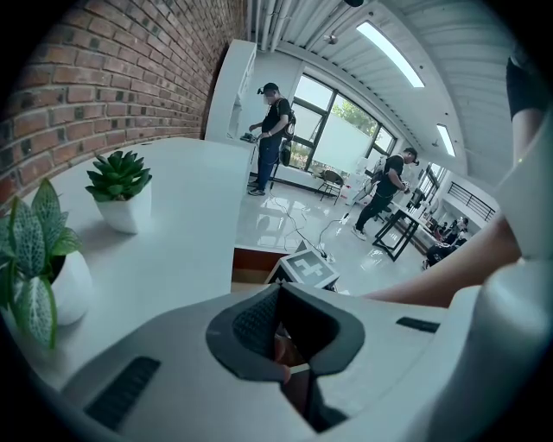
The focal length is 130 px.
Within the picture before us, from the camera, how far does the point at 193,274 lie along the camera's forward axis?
104 millimetres

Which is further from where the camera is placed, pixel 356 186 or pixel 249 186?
pixel 356 186

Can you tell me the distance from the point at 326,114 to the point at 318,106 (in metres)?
0.27

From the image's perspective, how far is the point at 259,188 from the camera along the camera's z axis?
7.301 feet

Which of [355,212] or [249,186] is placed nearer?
[249,186]

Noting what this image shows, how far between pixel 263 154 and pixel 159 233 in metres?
1.98

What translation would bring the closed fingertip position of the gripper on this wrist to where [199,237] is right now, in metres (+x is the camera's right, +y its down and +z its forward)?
(-0.101, -0.033, 0.032)

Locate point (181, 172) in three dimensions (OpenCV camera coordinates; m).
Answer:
(-0.241, -0.121, 0.273)

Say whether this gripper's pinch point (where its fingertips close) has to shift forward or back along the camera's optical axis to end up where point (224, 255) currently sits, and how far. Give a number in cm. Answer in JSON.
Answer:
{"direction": "forward", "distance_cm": 2.6}

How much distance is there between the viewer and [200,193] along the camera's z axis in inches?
8.69

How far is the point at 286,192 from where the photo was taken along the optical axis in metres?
2.70

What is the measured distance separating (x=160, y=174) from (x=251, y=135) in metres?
1.61

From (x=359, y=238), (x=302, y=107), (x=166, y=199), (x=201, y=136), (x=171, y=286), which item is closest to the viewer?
(x=171, y=286)

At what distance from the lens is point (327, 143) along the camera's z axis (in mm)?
3017

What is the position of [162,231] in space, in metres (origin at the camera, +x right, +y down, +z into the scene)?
(-0.137, 0.013, 0.125)

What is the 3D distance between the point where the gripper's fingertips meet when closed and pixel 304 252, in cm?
8.9

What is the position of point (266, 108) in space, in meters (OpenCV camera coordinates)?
(-0.220, -2.238, 2.134)

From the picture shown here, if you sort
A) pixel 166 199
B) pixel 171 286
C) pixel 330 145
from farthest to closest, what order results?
1. pixel 330 145
2. pixel 166 199
3. pixel 171 286

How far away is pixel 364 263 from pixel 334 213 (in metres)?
1.30

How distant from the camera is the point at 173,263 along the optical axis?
10.3 centimetres

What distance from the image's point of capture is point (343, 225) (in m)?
2.33

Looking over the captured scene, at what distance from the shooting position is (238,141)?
1.39m

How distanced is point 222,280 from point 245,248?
9.56 inches

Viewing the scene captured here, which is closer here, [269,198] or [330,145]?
[269,198]

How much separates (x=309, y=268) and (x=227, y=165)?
42.9cm

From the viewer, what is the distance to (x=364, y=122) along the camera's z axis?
278.3 cm

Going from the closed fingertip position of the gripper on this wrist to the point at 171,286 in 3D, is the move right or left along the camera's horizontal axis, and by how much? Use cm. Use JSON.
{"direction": "left", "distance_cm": 9.8}
